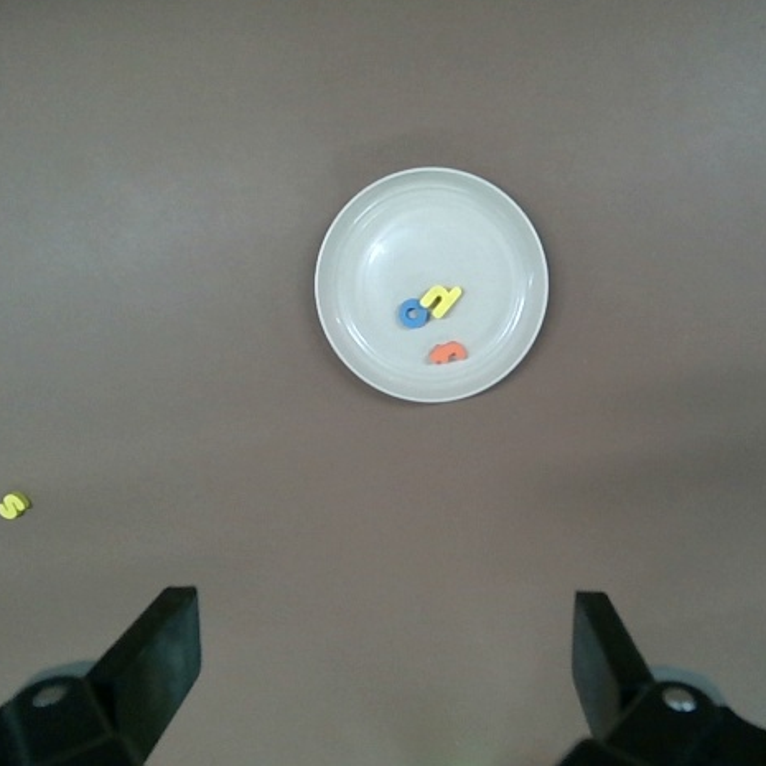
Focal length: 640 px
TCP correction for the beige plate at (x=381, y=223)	Left by 3.1 cm / up by 14.3 cm
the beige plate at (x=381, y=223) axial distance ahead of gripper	40.7 cm
